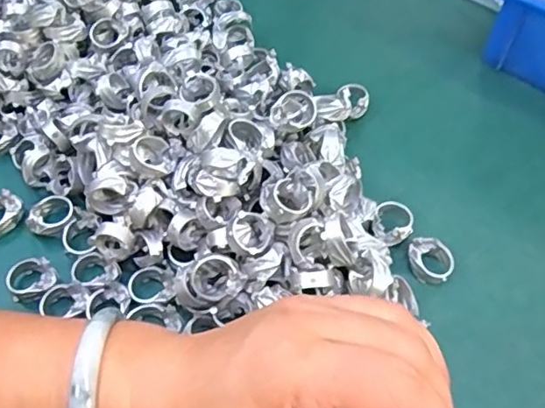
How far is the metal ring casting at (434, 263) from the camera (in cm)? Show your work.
Opposite edges: (408, 260), (454, 260)
Real size ≈ 2.7 cm
Size in pixels = 454 - 408 = 46 px
Focal length ≈ 550 px
Distance from the camera = focal length · real size / size in pixels = 550 · 2.7 / 46 = 32.3 cm
